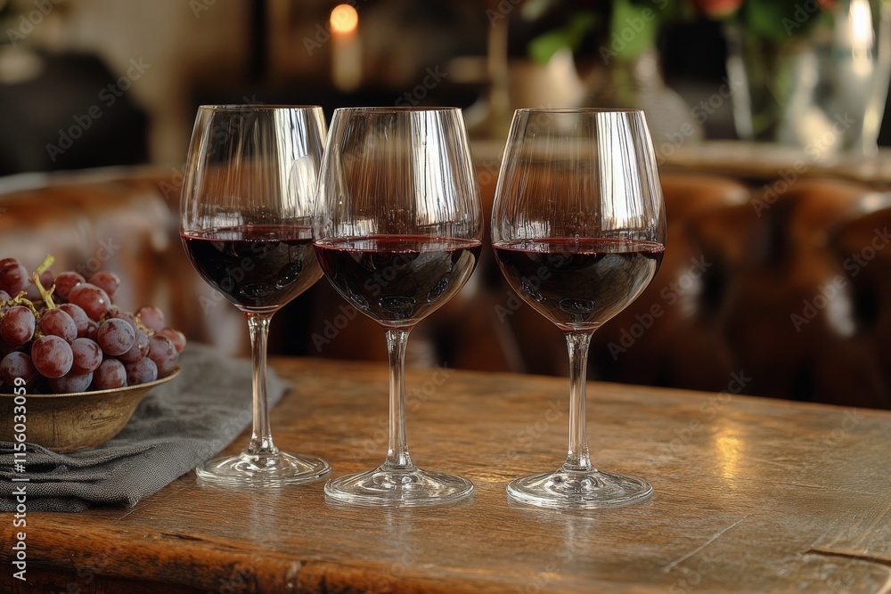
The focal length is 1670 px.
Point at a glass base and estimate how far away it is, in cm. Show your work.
Location: (398, 487)
Edge pixels: (325, 489), (471, 487)
Size in the image = √((471 − 325)² + (489 − 487)²) = 146 px
Physical size ≈ 7.9 cm
Depth = focal length × physical size ÷ size in the image = 1670 × 7.9 ÷ 146 = 90.4 cm
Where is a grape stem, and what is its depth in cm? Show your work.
Location: (40, 285)
Edge pixels: (46, 255), (46, 308)
Size in the image = 308 − 255 = 53 px
Physical size ≈ 3.0 cm
Depth = focal length × physical size ÷ size in the image = 1670 × 3.0 ÷ 53 = 94.5 cm
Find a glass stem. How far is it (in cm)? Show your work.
Location: (577, 400)
Edge pixels: (577, 330), (577, 469)
Size in the image = 469 − 330 = 139 px
Physical size ≈ 7.6 cm
Depth = focal length × physical size ÷ size in the image = 1670 × 7.6 ÷ 139 = 91.3 cm
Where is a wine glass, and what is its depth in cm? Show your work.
Location: (577, 258)
Edge pixels: (577, 109), (577, 507)
Size in the image = 507 − 109 = 398 px
Physical size ≈ 21.0 cm
Depth = focal length × physical size ÷ size in the image = 1670 × 21.0 ÷ 398 = 88.1 cm
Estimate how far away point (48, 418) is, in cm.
92.9
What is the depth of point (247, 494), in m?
0.906
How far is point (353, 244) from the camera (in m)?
0.883
